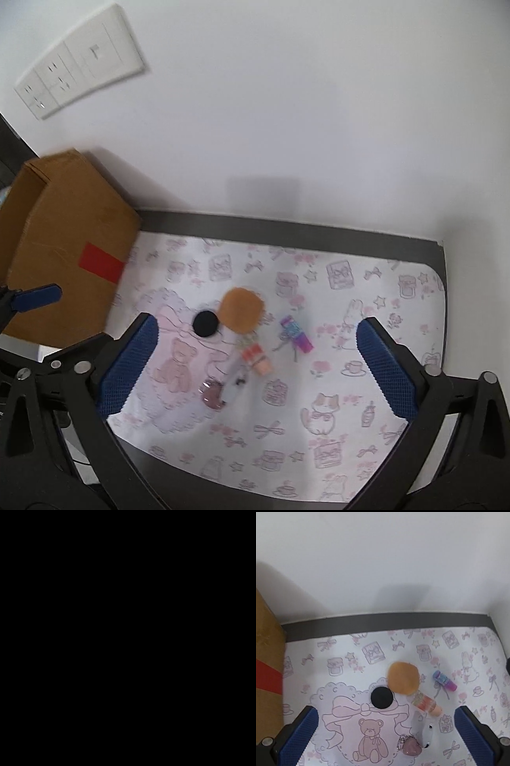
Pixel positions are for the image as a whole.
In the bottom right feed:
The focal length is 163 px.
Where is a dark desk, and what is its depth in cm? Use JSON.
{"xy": [383, 618], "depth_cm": 34.8}
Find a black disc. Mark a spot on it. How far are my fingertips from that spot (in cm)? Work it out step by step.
Where the fingertips would meet: at (386, 701), depth ≈ 13.1 cm
Black disc: at (381, 697), depth ≈ 28.1 cm
Ahead = object depth - fingertip depth = 28.1 - 13.1 = 15.0 cm
Right of the fingertips ≈ -0.9 cm
Down from the fingertips ≈ 3.3 cm
Straight-line distance = √(ahead² + right² + down²) = √(15.0² + (-0.9)² + 3.3²) = 15.4 cm
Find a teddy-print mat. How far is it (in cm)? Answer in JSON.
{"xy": [372, 739], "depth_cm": 26.1}
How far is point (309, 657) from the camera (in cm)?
29.5
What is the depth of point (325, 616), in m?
0.327
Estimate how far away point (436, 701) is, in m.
0.299
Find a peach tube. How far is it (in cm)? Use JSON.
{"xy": [425, 703], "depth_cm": 27.9}
